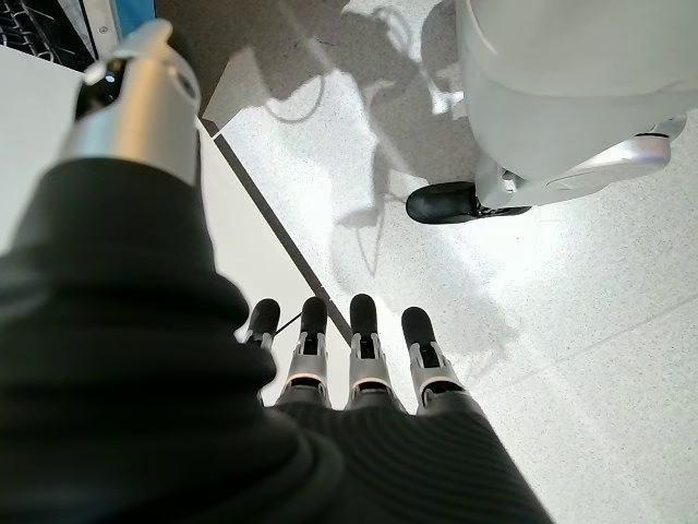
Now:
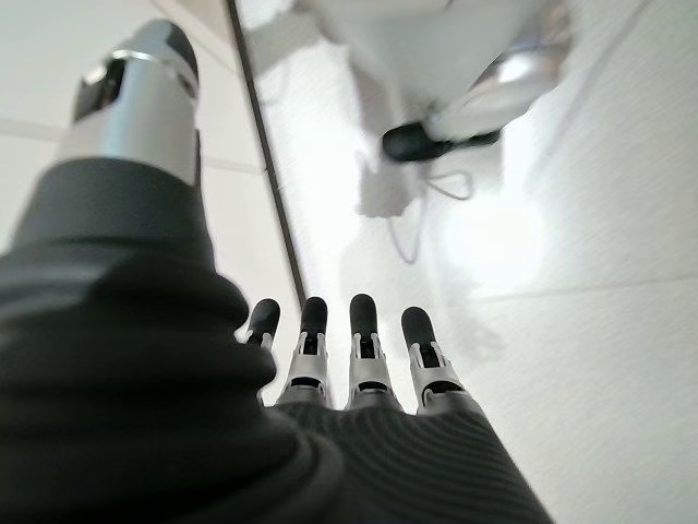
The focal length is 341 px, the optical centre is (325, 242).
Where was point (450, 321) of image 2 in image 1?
[574, 376]
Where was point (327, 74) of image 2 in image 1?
[339, 185]
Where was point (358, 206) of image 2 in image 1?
[421, 293]
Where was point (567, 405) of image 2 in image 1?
out of view
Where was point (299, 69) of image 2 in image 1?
[310, 190]
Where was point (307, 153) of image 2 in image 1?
[348, 261]
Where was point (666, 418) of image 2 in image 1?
out of view
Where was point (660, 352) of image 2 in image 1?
out of view
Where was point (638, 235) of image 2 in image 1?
out of view
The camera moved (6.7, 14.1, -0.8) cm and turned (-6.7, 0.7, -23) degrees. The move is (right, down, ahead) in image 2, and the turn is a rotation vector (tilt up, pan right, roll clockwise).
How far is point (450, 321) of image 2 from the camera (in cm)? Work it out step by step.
Match in image 1: (574, 376)
Lens distortion: too large to triangulate
Depth by eye: about 58.7 cm
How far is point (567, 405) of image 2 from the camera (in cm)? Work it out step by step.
Match in image 1: out of view, so can't triangulate
Depth by eye: about 54.1 cm
